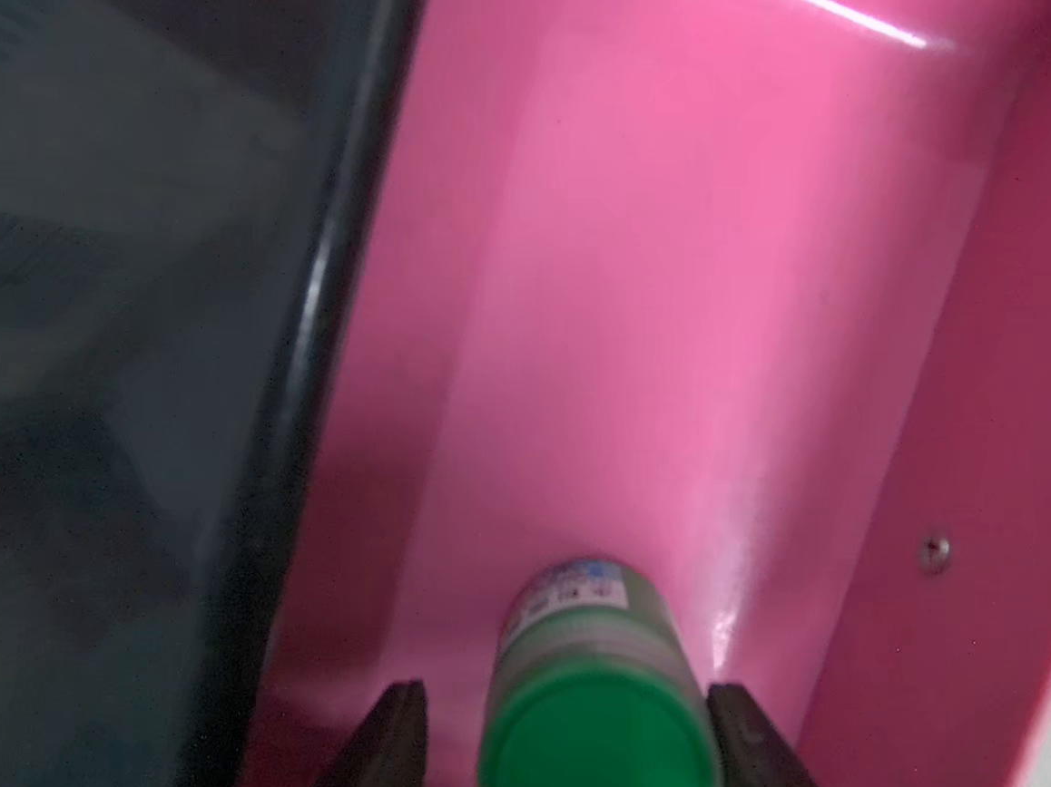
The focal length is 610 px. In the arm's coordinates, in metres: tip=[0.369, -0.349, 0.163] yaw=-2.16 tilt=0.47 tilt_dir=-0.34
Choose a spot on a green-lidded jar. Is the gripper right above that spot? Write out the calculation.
Green-lidded jar: pixel (600, 752)
Spot straight below the gripper: (571, 713)
Gap right in the picture ≈ 0.006 m
Gap up in the picture ≈ 0.007 m (measured parallel to the ground, though from here the point appears below the landing spot)
Picture right, in the arm's axes = (cos(yaw), sin(yaw)) = (cos(-2.16), sin(-2.16)) = (-0.556, -0.831)
Picture up, in the arm's axes = (-sin(yaw), cos(yaw)) = (0.831, -0.556)
Move = gap right × picture right + gap up × picture up = 0.006 × (-0.556, -0.831) + 0.007 × (0.831, -0.556) = (0.002, -0.009) m
Goal = tip + move = (0.369, -0.349) + (0.002, -0.009) = (0.371, -0.358) m
Distance to move = √(0.002² + (-0.009)²) = 0.009 m
Lined up (within 0.02 m)? 0.009 < 0.02, so yes
